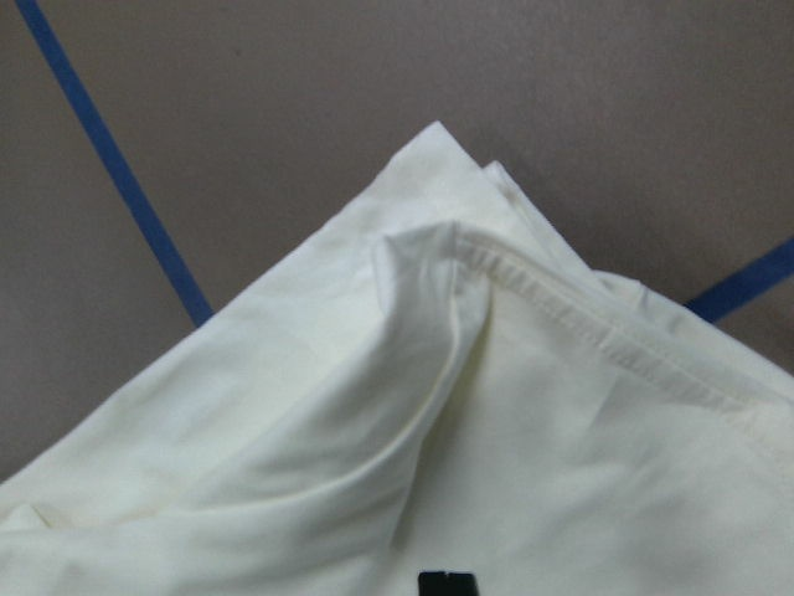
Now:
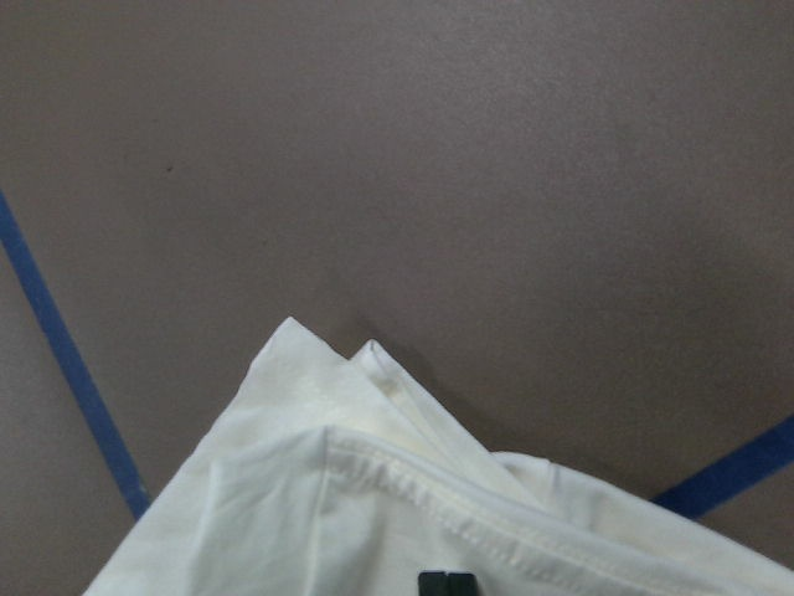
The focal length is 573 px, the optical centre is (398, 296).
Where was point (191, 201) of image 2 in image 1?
[260, 81]
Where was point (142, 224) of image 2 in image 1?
[214, 104]
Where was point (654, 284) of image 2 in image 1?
[684, 132]
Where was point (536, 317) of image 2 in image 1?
[578, 166]
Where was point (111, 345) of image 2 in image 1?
[189, 214]
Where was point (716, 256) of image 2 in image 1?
[739, 104]
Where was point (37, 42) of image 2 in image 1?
out of view
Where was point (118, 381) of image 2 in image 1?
[197, 246]
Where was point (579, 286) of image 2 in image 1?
[617, 137]
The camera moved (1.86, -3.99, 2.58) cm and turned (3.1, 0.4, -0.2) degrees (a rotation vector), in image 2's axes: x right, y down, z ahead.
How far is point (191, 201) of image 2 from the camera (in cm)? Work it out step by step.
In image 1: (260, 81)
Lens distortion: small
With the camera's turn undone = (260, 81) rotated by (-3.1, -0.4, 0.2) degrees = (259, 115)
Shift in y = 115 − 201 = -86 px
Pixels from centre = 115 − 296 = -181 px
Depth = (focal length × move down − pixels from centre × move ahead) / shift = (573 × (-3.99) − (-181) × 2.58) / (-86) = (-2286.27 − (-466.98)) / (-86) = -1819.29 / (-86) = 21.2 cm
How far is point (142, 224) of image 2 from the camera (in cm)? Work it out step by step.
In image 1: (214, 104)
Lens distortion: small
With the camera's turn undone = (214, 104) rotated by (-3.1, -0.4, 0.2) degrees = (213, 137)
Shift in y = 137 − 224 = -87 px
Pixels from centre = 137 − 296 = -159 px
Depth = (focal length × move down − pixels from centre × move ahead) / shift = (573 × (-3.99) − (-159) × 2.58) / (-87) = (-2286.27 − (-410.22)) / (-87) = -1876.05 / (-87) = 21.6 cm
